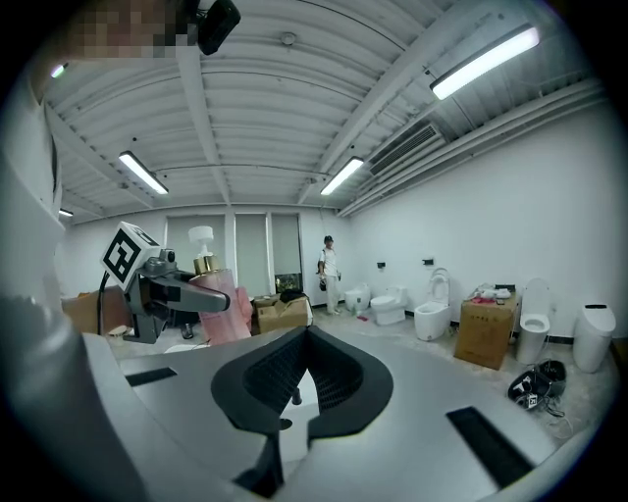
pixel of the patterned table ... patterned table not found
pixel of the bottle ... (x=224, y=325)
